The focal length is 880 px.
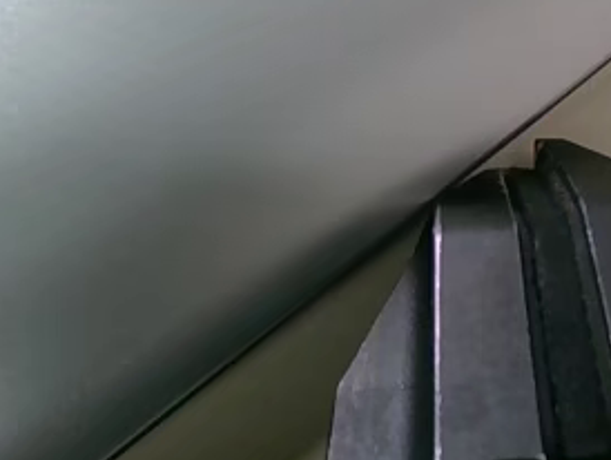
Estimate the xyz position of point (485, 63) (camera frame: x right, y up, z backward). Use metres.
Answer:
(0.018, 0.017, -0.087)

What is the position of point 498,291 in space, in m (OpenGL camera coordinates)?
(0.015, -0.005, -0.068)

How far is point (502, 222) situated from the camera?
7.5 cm

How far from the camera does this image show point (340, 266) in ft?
0.285

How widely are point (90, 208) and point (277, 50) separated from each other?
22 mm

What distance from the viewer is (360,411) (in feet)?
0.212

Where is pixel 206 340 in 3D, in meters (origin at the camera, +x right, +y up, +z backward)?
(-0.009, -0.010, -0.085)

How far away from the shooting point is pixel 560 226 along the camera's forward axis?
0.075 metres

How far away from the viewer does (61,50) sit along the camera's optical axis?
0.274 feet

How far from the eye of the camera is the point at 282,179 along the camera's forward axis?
0.084 metres

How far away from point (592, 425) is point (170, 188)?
43mm

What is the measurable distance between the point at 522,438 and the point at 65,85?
51 mm

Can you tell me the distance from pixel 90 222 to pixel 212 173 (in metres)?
0.011

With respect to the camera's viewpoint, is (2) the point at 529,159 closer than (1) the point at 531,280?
No

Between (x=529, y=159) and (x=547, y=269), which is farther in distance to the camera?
(x=529, y=159)

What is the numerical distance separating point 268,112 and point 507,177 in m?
0.024

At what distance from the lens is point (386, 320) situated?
70mm

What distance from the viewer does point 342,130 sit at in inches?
3.31

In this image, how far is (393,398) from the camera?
6.4cm
